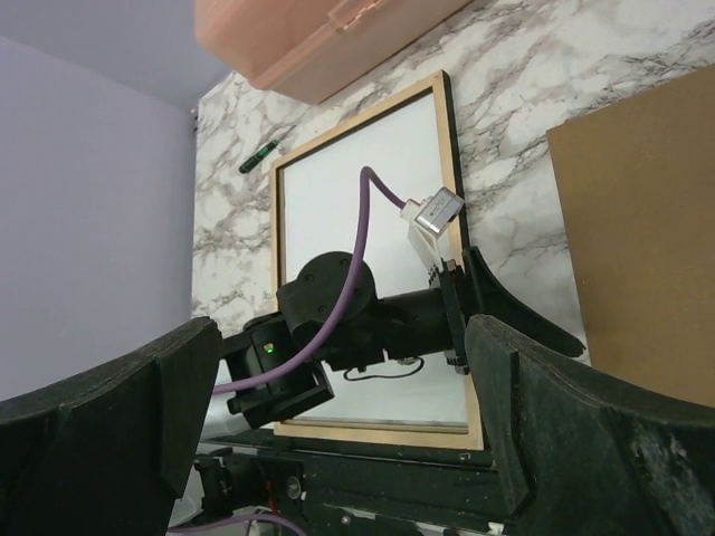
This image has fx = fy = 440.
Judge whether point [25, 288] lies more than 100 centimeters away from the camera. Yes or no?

No.

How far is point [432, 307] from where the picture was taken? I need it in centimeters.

32.6 centimeters.

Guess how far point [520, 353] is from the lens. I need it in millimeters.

105 millimeters.

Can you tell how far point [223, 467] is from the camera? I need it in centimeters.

64.0 centimeters.

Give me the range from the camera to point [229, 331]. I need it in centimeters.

79.4 centimeters.

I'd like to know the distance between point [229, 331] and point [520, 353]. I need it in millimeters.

747 millimeters.

